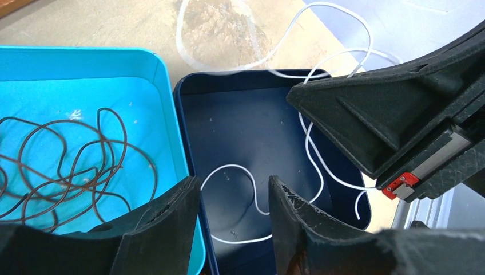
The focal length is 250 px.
which way should the gripper go, right or left, to give the teal tray at <68, 63> more room?
Right.
Does the distance from the fingertips to the navy tray at <246, 120>, in a straight line, come to more than 0.2 metres? Return a boolean.
False
What vertical direction in the picture is the navy tray at <246, 120> from the teal tray at <68, 63>, up or down?
Down.
Quick one: is the teal tray at <68, 63> farther from the lens than the navy tray at <246, 120>, or closer?
Closer.
